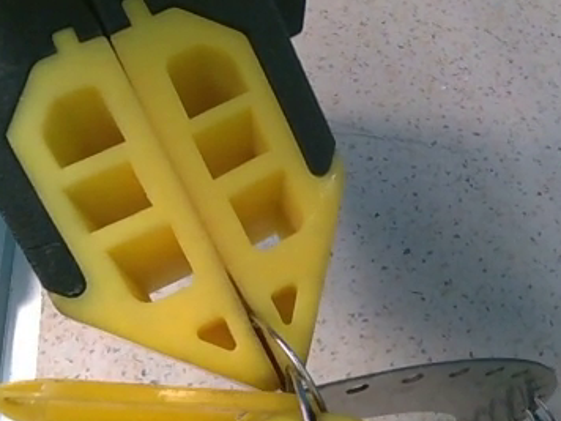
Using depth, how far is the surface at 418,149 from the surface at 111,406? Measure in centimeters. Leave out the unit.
30.0
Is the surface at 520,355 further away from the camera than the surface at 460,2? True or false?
false
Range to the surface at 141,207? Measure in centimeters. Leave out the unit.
10.1
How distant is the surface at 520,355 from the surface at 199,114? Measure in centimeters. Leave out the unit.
23.5
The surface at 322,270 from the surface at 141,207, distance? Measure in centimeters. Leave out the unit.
3.1
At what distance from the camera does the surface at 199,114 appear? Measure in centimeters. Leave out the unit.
10.5
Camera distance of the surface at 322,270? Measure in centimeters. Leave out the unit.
10.1
